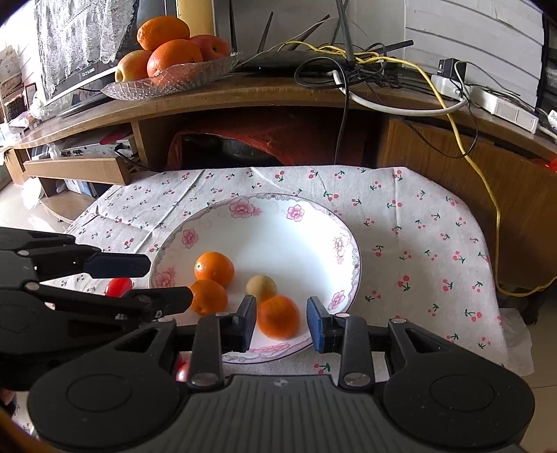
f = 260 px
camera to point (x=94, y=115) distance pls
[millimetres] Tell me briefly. It's 359 mm away.
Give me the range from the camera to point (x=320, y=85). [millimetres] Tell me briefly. It's about 271 mm away.
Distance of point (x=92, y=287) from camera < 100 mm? no
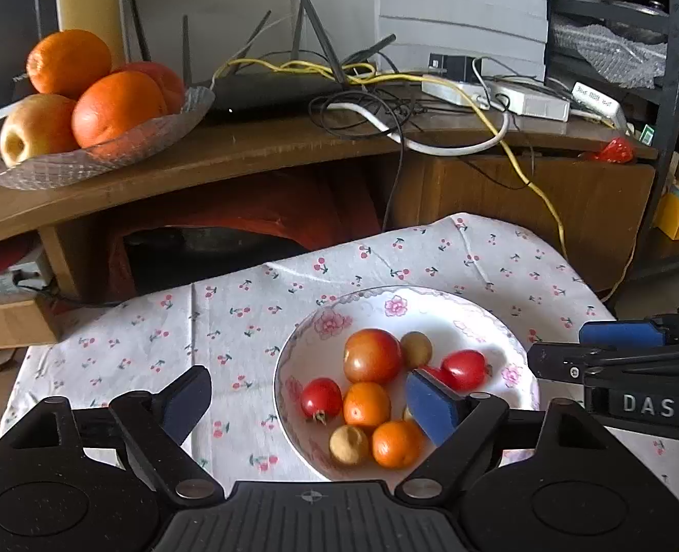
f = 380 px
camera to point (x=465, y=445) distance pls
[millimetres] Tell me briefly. It's 75 mm away.
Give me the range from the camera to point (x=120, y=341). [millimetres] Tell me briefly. It's about 312 mm away.
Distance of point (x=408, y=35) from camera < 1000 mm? yes
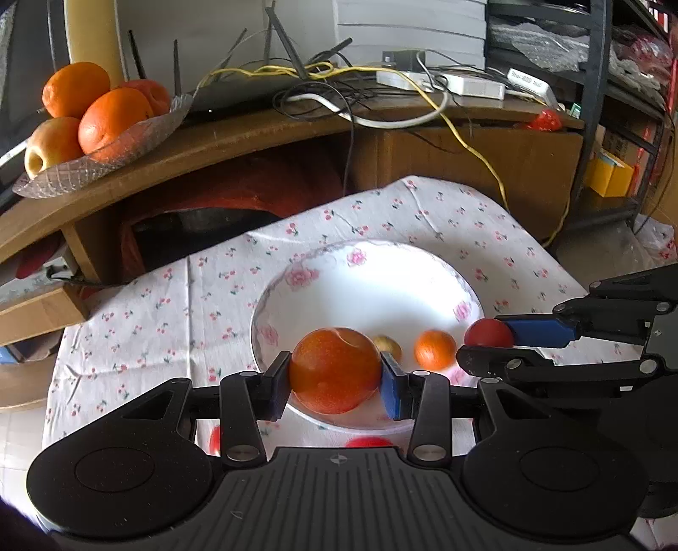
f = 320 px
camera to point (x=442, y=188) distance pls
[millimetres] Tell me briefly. It's 379 mm away.
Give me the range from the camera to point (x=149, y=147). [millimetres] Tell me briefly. It's about 267 mm away.
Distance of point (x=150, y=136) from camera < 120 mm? no
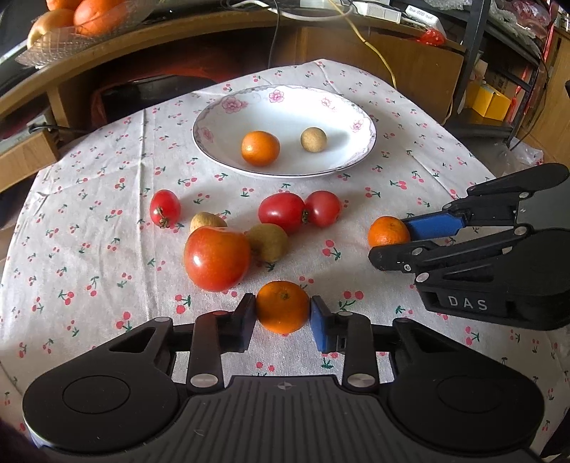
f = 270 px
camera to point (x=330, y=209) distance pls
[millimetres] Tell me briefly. It's 196 mm away.
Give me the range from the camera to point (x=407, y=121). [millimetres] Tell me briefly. It's about 318 mm away.
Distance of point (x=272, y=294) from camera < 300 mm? yes
